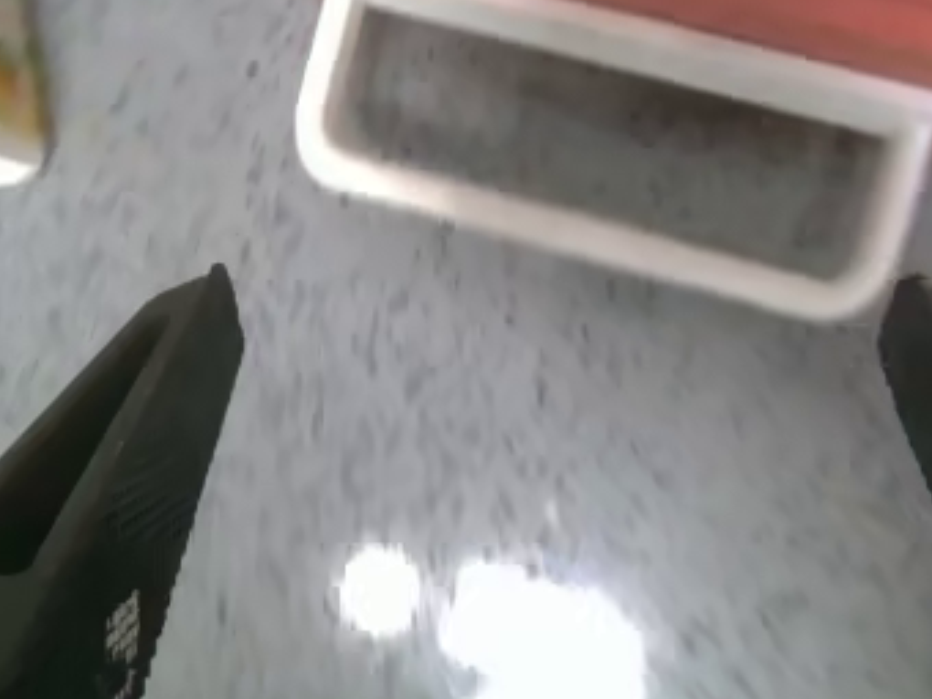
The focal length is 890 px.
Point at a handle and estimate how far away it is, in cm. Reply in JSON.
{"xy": [892, 111], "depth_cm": 20.0}
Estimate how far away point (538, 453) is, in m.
0.26
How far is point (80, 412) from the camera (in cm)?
8.8
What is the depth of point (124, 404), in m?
0.09
